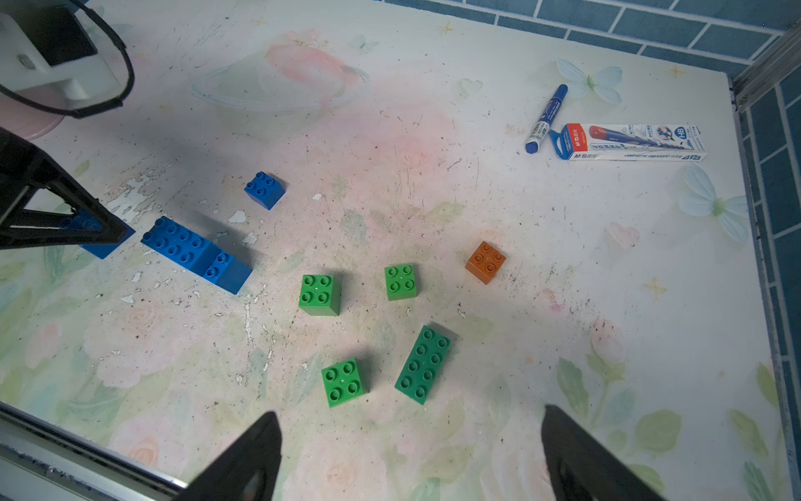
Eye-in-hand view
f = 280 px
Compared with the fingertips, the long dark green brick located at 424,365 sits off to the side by 0.018 m right.
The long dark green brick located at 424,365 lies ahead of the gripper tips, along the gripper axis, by 0.139 m.
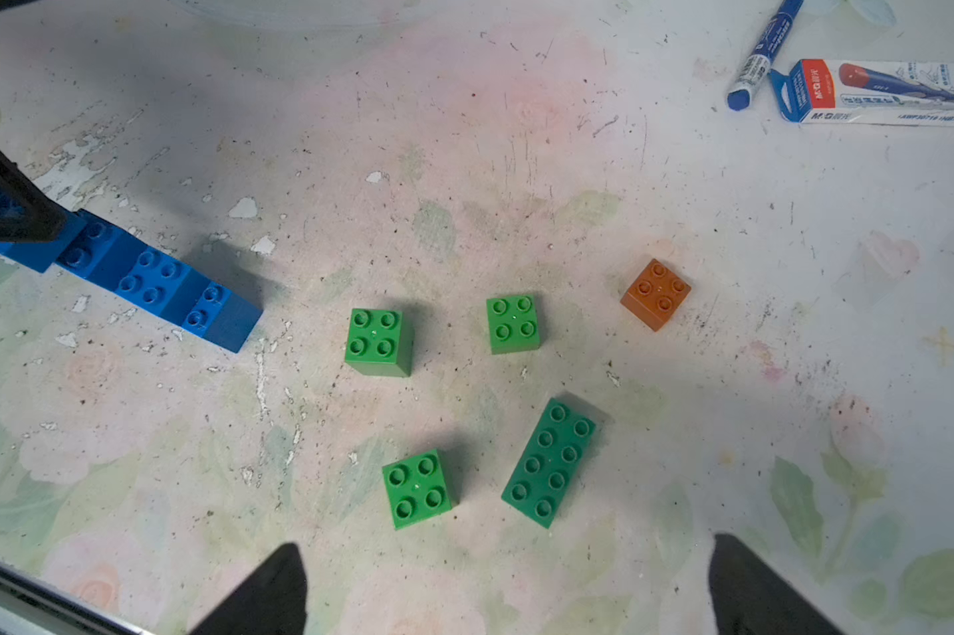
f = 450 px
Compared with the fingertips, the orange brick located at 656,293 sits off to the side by 0.103 m right.
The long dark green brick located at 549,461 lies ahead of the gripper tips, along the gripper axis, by 0.134 m.
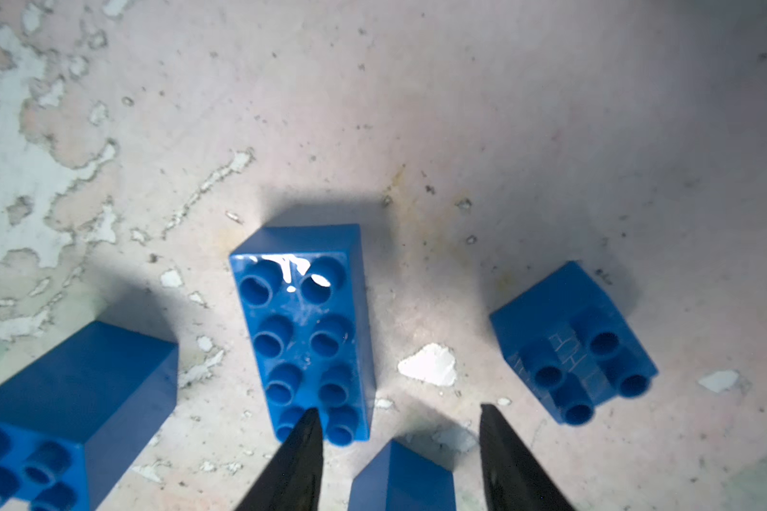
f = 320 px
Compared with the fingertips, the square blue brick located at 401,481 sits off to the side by 0.003 m right.
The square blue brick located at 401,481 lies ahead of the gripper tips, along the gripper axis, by 0.006 m.
